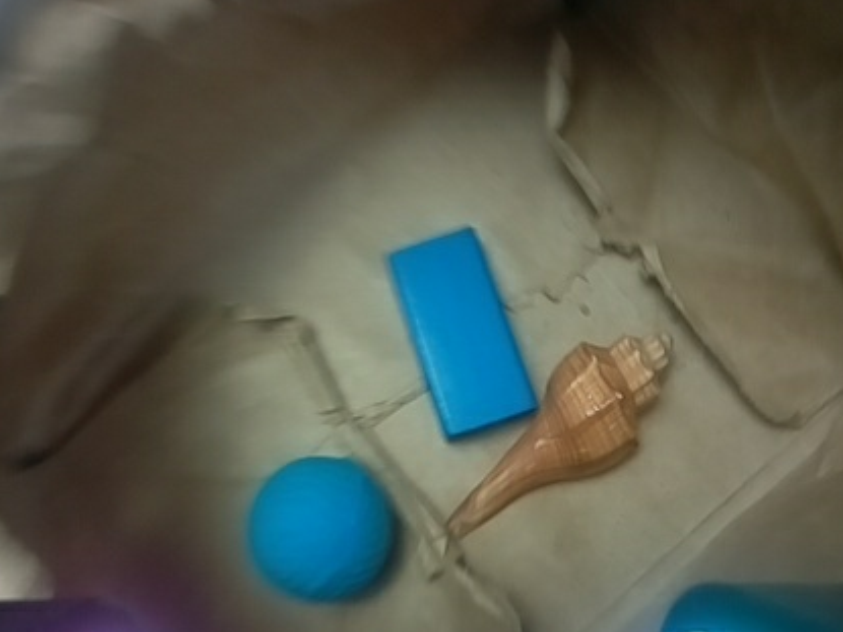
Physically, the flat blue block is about 6.2 centimetres in length.
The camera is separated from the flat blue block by 20.6 centimetres.
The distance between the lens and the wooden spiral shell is 19.2 centimetres.
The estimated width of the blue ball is 4.5 centimetres.
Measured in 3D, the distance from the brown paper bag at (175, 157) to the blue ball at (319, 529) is 11.6 centimetres.
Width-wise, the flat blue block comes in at 3.0 centimetres.
